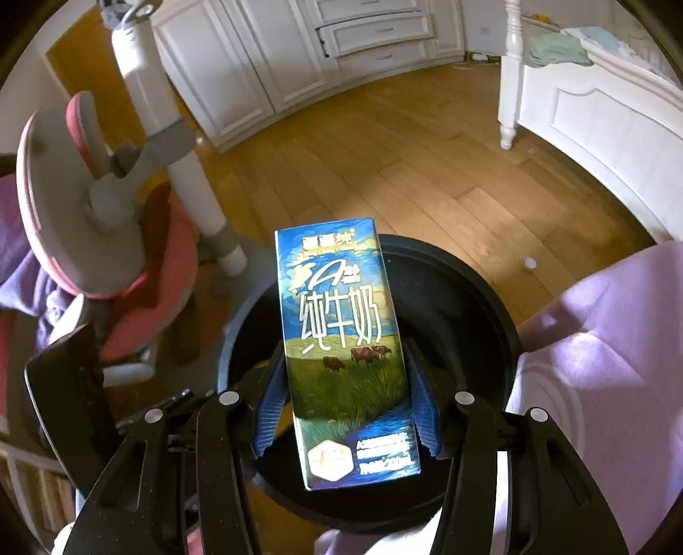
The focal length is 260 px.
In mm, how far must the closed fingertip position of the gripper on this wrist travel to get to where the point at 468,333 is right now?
180

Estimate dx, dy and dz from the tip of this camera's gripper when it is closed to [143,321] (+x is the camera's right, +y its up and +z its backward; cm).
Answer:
(-38.0, -3.2, -26.4)

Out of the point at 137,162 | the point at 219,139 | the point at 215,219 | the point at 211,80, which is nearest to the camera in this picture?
the point at 137,162

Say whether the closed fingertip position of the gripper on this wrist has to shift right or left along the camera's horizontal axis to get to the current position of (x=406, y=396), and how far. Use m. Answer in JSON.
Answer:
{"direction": "right", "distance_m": 0.024}

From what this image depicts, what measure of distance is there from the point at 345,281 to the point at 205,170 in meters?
1.707

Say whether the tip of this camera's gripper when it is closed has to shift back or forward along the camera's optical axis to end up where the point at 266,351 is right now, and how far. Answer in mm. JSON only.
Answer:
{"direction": "forward", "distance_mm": 148}

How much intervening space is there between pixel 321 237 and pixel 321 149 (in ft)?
3.891

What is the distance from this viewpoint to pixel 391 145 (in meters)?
1.025

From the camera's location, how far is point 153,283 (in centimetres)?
40.1

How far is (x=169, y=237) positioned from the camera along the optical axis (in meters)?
0.472

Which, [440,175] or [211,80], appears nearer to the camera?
[440,175]

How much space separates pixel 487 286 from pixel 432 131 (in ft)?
3.664

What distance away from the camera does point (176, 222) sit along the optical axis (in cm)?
50.4

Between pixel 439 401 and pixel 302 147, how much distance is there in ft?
4.412

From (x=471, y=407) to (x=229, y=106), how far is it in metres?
1.729

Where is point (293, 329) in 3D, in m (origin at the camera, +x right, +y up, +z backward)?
(-0.021, -0.018, -0.109)

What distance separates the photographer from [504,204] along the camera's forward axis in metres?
0.756

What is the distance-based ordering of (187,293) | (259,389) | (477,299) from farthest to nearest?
1. (187,293)
2. (477,299)
3. (259,389)

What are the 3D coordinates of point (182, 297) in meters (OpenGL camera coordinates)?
(-0.321, -0.024, -0.458)

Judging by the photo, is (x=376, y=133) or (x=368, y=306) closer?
(x=368, y=306)

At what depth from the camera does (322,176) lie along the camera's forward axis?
3.349ft

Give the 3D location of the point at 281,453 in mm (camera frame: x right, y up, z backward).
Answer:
(-64, -175, -230)

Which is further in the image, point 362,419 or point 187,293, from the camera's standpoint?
point 187,293

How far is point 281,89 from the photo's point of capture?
4.124 ft

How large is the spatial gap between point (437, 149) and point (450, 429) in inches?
44.86

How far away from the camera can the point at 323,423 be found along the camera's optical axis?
0.094 m

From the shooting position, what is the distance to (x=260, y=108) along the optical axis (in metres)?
1.305
